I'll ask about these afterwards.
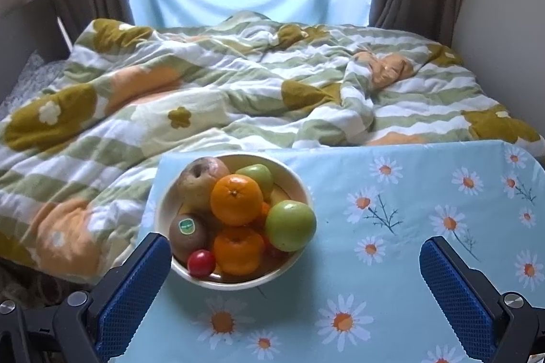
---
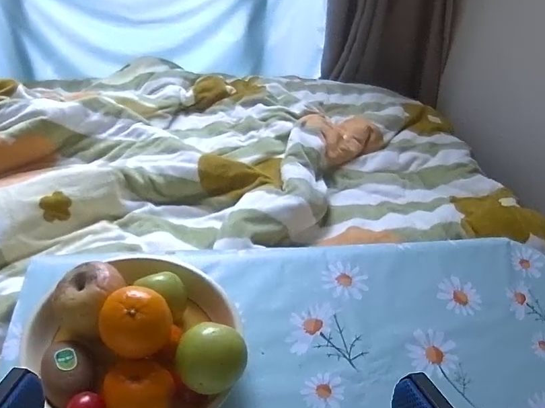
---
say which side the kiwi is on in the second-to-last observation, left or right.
Left

